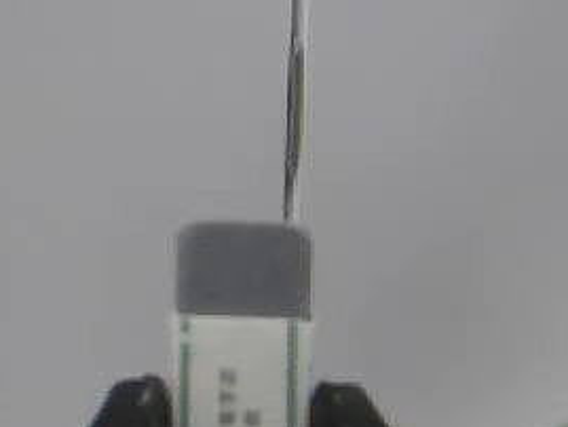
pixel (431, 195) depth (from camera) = 15.1 inches
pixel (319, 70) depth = 13.0 inches
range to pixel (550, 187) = 16.8 inches
